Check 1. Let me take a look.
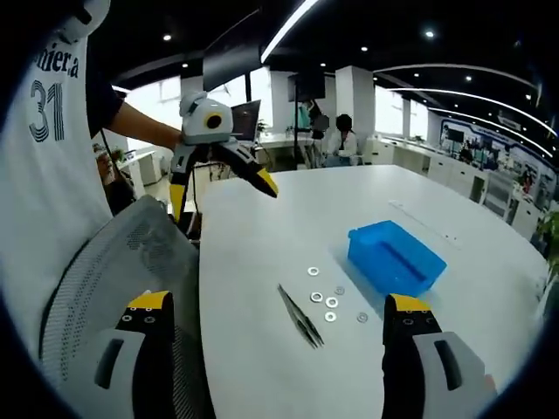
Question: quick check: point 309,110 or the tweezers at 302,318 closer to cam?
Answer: The tweezers at 302,318.

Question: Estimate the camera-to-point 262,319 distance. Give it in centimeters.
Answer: ~22.9 centimetres.

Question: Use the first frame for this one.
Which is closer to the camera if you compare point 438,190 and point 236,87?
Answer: Point 438,190.

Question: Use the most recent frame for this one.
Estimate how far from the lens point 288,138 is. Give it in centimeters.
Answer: ~237.8 centimetres.

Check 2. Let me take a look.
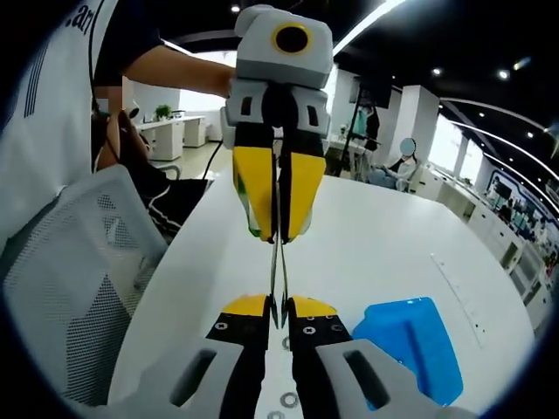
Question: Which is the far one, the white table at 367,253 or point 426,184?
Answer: Point 426,184.

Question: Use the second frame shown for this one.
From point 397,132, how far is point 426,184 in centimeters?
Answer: ~163.8 centimetres.

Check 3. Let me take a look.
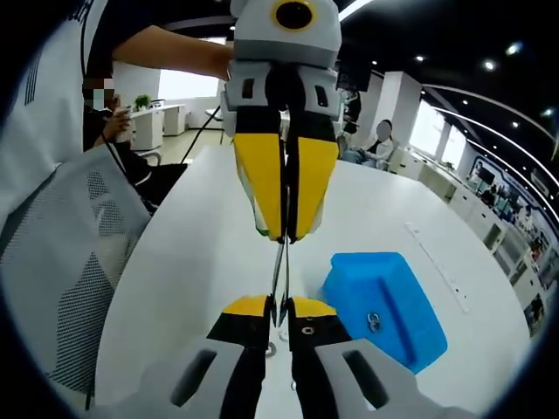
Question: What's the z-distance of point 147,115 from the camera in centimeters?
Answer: ~220.5 centimetres.

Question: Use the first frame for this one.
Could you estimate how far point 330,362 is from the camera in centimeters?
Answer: ~16.4 centimetres.

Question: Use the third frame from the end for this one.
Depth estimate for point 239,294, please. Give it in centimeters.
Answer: ~26.8 centimetres.

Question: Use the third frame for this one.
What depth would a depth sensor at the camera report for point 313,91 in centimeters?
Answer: ~9.9 centimetres.

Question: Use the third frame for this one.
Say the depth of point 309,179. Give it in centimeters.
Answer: ~8.8 centimetres.

